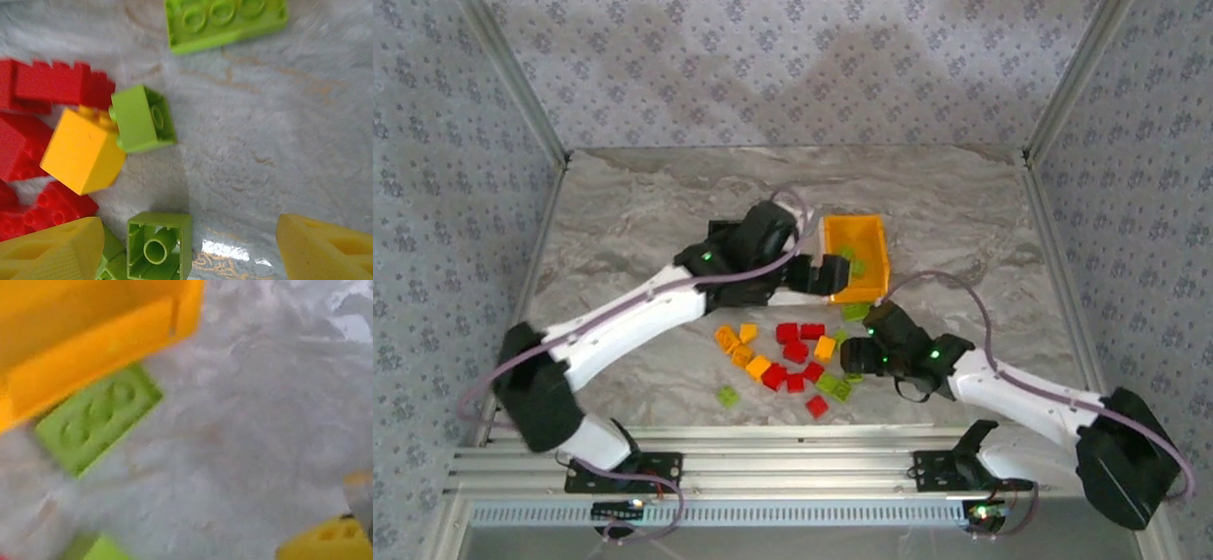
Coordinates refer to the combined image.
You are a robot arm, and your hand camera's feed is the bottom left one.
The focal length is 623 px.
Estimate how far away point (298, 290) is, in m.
0.398
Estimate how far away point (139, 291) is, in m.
0.329
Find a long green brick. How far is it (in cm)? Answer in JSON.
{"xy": [98, 420], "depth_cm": 30.7}
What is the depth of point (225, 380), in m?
0.356
